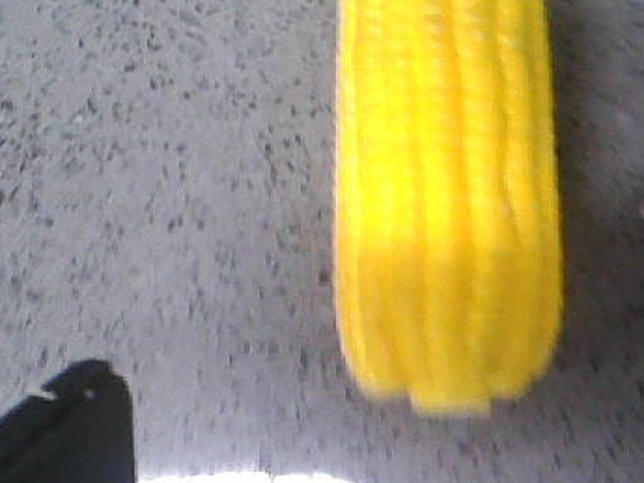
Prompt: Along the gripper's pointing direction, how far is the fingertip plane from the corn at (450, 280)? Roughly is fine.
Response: 7 cm.

